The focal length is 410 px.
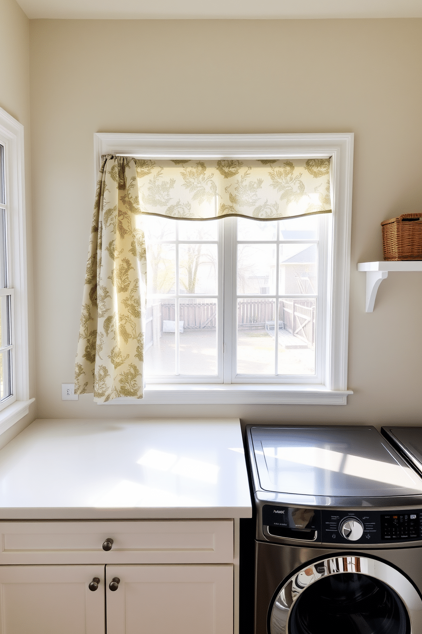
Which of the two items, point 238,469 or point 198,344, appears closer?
point 238,469

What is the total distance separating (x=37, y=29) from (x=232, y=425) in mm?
2058

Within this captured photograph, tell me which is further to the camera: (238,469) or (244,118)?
(244,118)

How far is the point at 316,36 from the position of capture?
1898 millimetres

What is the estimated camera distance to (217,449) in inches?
67.9

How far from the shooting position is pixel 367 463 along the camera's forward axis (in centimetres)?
162

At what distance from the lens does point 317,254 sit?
2084mm

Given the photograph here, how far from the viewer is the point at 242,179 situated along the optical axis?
6.51ft

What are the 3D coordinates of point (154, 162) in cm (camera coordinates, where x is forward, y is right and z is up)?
(197, -27, 74)

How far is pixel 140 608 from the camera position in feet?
4.51

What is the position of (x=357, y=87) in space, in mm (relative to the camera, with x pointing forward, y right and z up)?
(1917, 683, 1069)

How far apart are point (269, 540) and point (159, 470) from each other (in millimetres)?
463

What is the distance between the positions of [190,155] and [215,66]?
0.42 metres

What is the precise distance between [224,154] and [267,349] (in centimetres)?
98

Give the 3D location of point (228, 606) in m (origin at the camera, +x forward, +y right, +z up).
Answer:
(1.38, 0.06, -0.97)

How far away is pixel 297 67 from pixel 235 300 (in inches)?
44.2

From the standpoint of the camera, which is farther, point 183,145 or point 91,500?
point 183,145

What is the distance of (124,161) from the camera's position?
1911 mm

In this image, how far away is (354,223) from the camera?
1974 millimetres

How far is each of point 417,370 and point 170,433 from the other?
1.25 m

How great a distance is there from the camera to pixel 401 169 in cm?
195
